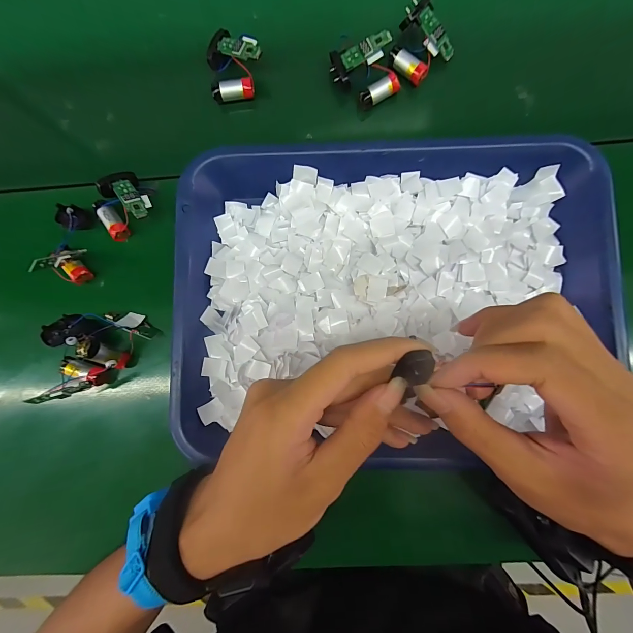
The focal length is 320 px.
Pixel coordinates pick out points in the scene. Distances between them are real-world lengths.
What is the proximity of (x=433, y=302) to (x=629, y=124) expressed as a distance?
0.521 m

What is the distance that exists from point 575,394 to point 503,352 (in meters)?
0.028

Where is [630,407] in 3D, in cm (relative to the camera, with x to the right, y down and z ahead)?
(12.0, 3.5, 12.1)

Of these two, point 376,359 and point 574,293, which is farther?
point 574,293

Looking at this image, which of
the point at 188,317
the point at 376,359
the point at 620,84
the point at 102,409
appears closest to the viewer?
the point at 376,359

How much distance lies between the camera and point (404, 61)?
279 mm

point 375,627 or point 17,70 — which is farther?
point 17,70

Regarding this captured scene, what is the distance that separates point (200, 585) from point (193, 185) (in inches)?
10.41

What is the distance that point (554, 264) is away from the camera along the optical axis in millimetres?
261

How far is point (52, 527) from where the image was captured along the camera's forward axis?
0.270 m

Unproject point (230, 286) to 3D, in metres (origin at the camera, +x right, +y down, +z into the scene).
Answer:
(-0.071, -0.025, 0.262)

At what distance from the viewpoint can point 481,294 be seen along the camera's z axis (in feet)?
0.849

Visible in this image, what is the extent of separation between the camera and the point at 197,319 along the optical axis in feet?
0.837

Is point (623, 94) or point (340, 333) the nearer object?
point (340, 333)

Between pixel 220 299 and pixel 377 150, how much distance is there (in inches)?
6.85

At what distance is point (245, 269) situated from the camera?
0.263m

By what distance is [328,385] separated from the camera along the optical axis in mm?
139

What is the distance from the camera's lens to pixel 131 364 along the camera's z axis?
0.279 meters

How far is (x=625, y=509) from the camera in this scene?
5.50 inches

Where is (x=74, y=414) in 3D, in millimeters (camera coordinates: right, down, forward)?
(-210, 85, 274)

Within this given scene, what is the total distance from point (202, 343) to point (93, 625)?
7.32 inches

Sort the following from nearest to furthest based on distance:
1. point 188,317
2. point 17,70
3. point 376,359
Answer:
1. point 376,359
2. point 188,317
3. point 17,70

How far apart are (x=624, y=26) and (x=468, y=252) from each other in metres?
0.506
